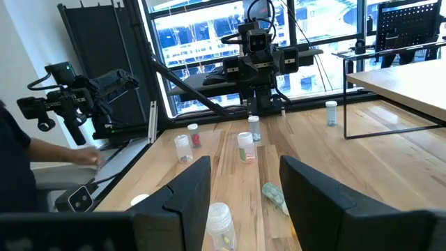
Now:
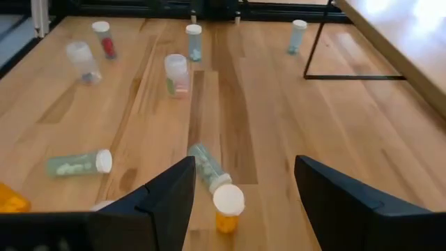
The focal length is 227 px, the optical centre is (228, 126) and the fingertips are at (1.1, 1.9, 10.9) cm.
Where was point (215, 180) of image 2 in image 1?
[284, 206]
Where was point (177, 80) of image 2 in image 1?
[247, 148]
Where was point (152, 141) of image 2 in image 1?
[234, 189]
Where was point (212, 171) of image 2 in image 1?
[281, 201]
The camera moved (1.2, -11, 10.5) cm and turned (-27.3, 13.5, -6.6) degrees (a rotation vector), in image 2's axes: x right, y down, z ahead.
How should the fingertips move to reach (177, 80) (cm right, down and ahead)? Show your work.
Match in image 1: (247, 148)
Lens distortion: small
Corrected for the turn = (247, 148) rotated by (27.3, -13.5, 6.6) degrees = (196, 34)
Shift in y = 34 - 80 = -46 px
Pixels from centre = 34 - 126 = -92 px
Depth = (focal length · move down - pixels from centre · move ahead) / shift = (227 · (-11) - (-92) · 10.5) / (-46) = (-2497 - (-966)) / (-46) = -1531 / (-46) = 33.3 cm
Right of the camera = (x - centre x) · depth / focal length = (177 - 228) · 33.3 / 227 = -7.5 cm
Down from the camera = (y - centre y) · depth / focal length = (80 - 126) · 33.3 / 227 = -6.7 cm
From the fingertips = (right, down, depth) - fingertips = (-7.5, -6.7, 33.3) - (1.1, 1.9, 10.9) = (-8.6, -8.6, 22.4) cm
Between the fingers? no
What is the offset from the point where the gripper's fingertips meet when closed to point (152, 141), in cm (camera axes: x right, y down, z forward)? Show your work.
Match in image 1: (234, 189)
Lens distortion: small
Corrected for the turn = (234, 189) rotated by (27.3, -13.5, 6.6) degrees = (178, 76)
Shift in y = 76 - 141 = -65 px
Pixels from centre = 76 - 126 = -50 px
Depth = (focal length · move down - pixels from centre · move ahead) / shift = (227 · (-11) - (-50) · 10.5) / (-65) = (-2497 - (-525)) / (-65) = -1972 / (-65) = 30.3 cm
Right of the camera = (x - centre x) · depth / focal length = (152 - 228) · 30.3 / 227 = -10.1 cm
Down from the camera = (y - centre y) · depth / focal length = (141 - 126) · 30.3 / 227 = 2.0 cm
From the fingertips = (right, down, depth) - fingertips = (-10.1, 2.0, 30.3) - (1.1, 1.9, 10.9) = (-11.2, 0.1, 19.4) cm
Between the fingers? no
